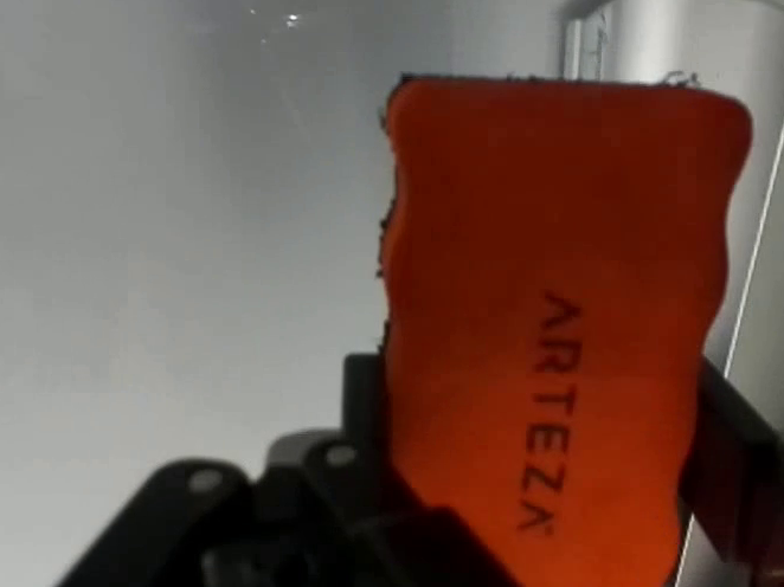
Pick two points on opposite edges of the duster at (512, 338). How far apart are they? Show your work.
Real size: about 5.1 cm
Endpoints: (389, 333), (702, 346)
Size in pixels = sqrt((702 - 389)^2 + (346 - 333)^2) = 313 px
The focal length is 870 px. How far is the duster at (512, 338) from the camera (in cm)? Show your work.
Distance from the camera = focal length * real size / size in pixels = 870 * 5.1 / 313 = 14.2 cm
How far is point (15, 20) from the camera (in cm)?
14.9
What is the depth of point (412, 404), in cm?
14.3
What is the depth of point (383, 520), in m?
0.10
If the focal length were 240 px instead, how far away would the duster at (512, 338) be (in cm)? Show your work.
Distance from the camera = focal length * real size / size in pixels = 240 * 5.1 / 313 = 3.9 cm
